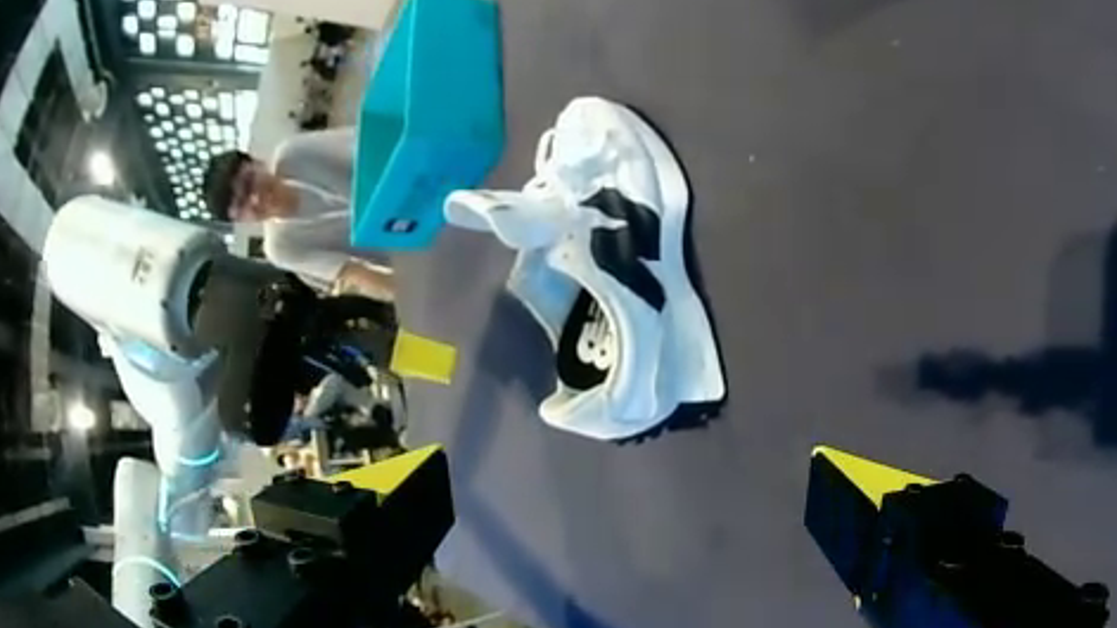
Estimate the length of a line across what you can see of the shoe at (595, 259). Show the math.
Real size ~ 21.9 cm
Opposite edges: (541, 146), (670, 415)
Size in pixels = sqrt((670 - 541)**2 + (415 - 146)**2) = 298 px
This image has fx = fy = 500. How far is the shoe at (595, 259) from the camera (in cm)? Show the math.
Distance = focal length * real size / size in pixels = 500 * 21.9 / 298 = 36.7 cm
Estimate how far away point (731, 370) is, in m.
0.35
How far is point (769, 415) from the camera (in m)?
0.32
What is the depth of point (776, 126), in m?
0.32
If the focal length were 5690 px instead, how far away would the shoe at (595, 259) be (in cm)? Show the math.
Distance = focal length * real size / size in pixels = 5690 * 21.9 / 298 = 418.2 cm
